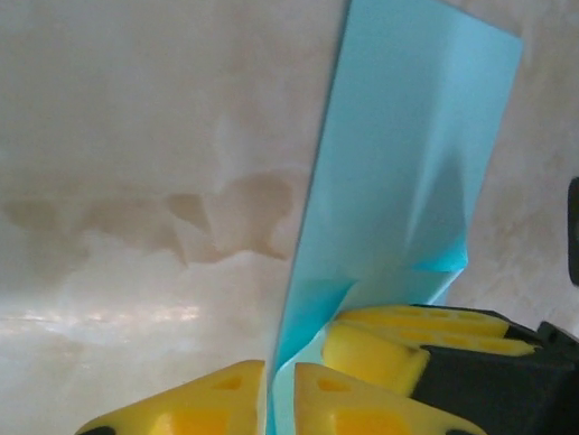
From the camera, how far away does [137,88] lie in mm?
99

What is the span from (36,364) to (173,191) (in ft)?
0.18

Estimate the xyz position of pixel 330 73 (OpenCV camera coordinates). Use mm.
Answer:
(12, -42, 130)

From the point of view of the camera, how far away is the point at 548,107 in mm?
209

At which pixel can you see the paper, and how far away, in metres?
(408, 151), 0.161 metres

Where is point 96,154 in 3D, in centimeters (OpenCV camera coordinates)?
(-4.4, -1.4, 9.9)

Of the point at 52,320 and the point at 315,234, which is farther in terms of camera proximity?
the point at 315,234

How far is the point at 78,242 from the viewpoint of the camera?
0.338ft

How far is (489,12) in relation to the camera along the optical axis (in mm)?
162

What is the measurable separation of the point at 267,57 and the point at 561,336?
14.4cm

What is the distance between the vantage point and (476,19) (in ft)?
0.52

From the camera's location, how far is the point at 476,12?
0.519 feet

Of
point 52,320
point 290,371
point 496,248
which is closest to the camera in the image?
point 52,320

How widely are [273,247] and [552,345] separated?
9.4 cm

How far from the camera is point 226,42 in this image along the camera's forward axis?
0.11 meters

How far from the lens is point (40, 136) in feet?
0.30

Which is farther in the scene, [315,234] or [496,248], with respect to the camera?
[496,248]

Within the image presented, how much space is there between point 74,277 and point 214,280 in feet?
0.13
